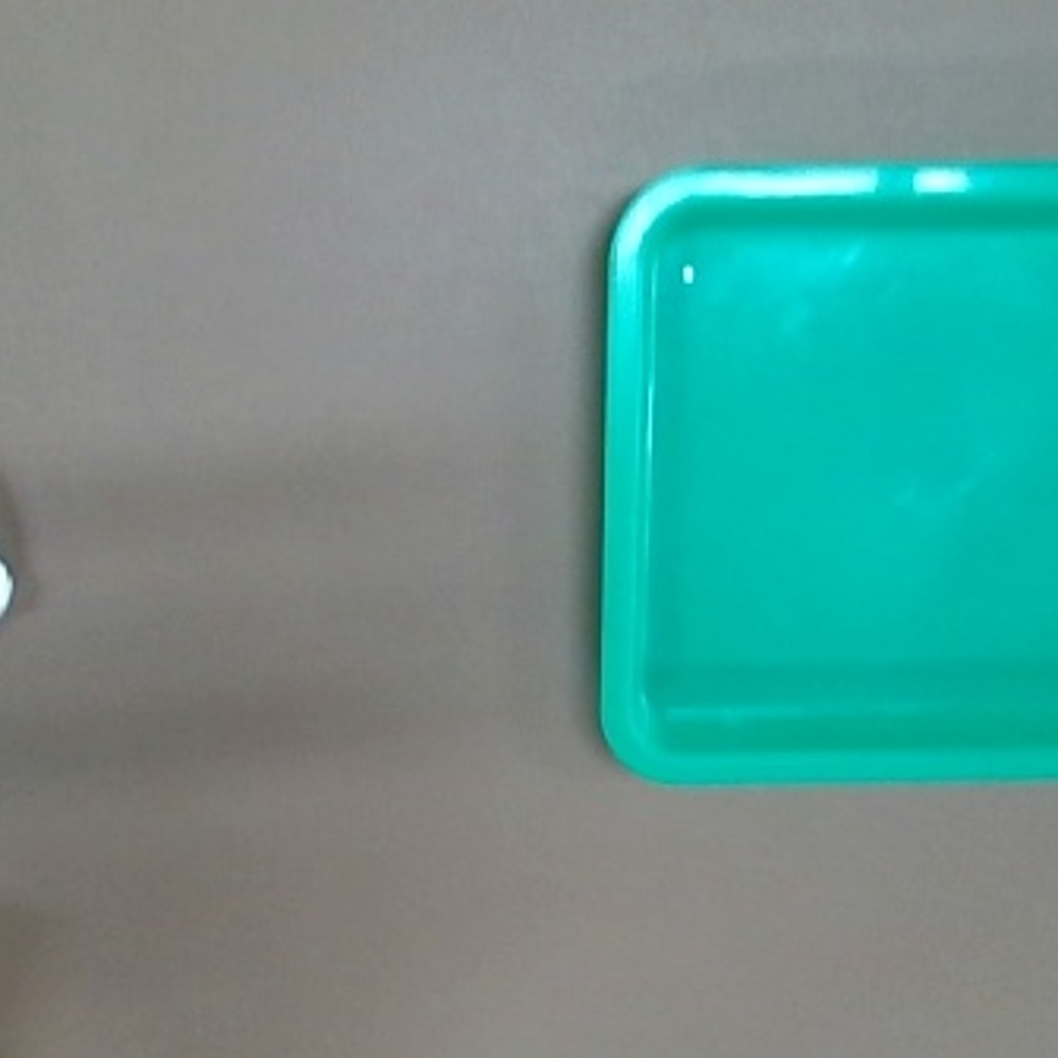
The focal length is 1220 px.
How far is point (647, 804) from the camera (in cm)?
58.7
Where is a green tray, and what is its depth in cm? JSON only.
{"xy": [996, 455], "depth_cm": 54.2}
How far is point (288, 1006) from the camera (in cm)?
61.7
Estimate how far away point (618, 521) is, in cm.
52.6
